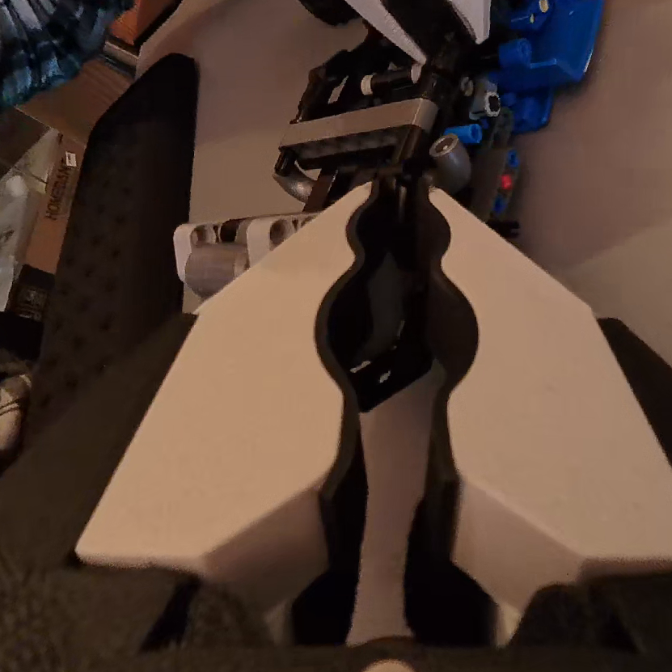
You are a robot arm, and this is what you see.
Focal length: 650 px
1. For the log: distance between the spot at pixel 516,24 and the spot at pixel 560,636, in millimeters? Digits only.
172
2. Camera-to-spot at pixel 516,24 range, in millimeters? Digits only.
178
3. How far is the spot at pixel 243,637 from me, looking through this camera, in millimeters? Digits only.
62
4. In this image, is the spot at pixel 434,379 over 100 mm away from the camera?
yes
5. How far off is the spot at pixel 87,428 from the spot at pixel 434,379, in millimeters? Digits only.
130
